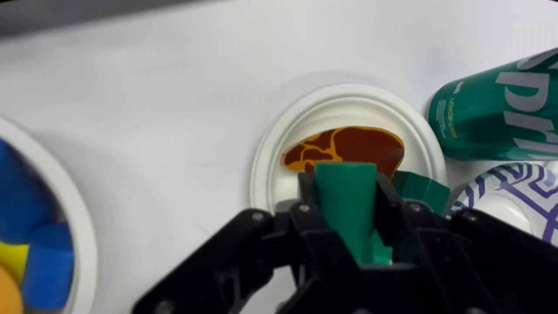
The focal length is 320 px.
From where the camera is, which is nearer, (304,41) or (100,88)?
(100,88)

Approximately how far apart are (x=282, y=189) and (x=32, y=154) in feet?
0.48

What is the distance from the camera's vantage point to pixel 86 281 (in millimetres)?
155

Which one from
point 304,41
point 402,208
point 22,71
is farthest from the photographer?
point 304,41

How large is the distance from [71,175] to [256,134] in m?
0.12

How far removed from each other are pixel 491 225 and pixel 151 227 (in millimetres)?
187

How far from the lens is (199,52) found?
219mm

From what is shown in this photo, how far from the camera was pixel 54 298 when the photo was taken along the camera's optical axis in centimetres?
15.5

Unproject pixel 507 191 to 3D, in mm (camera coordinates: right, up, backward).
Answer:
(188, -28, -268)

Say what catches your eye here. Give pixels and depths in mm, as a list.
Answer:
- green block (345, 209): 148 mm
- Sprite can (493, 109): 199 mm
- white plate (260, 161): 217 mm
- patterned bowl (528, 192): 259 mm

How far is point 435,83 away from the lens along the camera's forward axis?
0.27 metres

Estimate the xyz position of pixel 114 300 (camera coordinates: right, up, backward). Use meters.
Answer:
(-0.106, -0.090, -0.203)

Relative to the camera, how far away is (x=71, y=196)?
16.2cm

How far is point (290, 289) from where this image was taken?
231 mm

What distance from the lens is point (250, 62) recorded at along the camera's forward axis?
0.23 metres

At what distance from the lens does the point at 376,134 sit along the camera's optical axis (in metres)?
0.24

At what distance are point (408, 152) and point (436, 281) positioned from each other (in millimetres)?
181

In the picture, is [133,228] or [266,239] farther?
[133,228]
